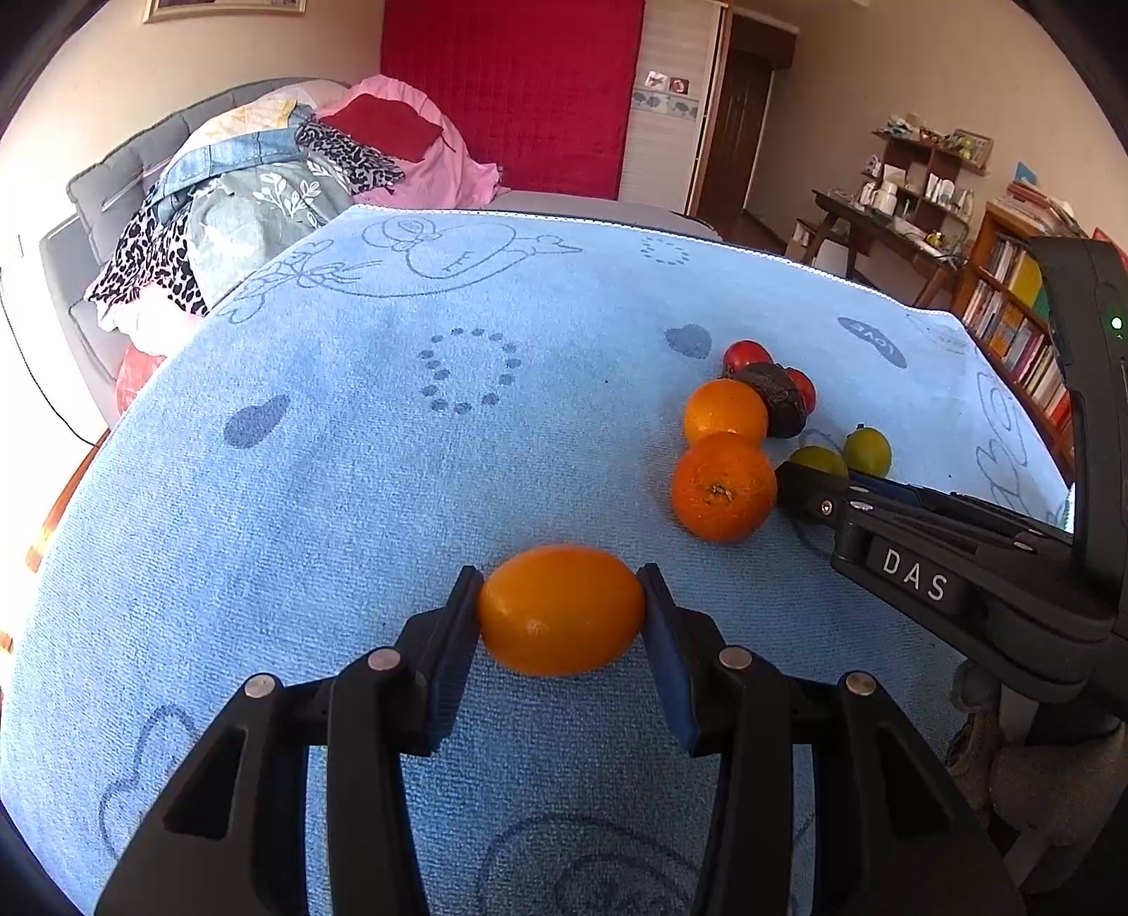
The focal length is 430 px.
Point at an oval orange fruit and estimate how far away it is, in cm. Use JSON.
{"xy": [562, 609], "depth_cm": 9.8}
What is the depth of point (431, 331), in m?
0.221
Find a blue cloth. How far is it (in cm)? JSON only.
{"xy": [421, 395], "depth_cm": 18.6}
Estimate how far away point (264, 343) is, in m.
0.200
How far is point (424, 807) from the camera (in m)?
0.085
